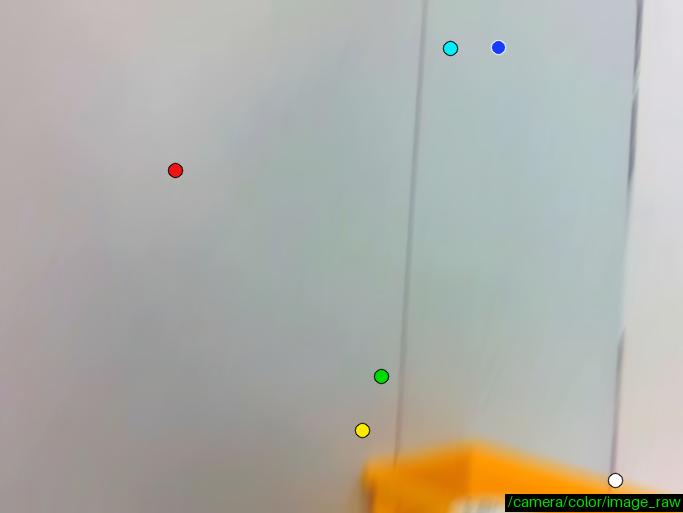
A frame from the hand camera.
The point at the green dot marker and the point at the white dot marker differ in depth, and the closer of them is the point at the green dot marker.
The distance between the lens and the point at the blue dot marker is 610 mm.
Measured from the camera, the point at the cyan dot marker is 562 mm away.
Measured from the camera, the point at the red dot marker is 386 mm away.
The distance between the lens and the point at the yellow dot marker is 504 mm.
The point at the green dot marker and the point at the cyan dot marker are 278 mm apart.
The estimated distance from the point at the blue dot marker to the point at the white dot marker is 532 mm.
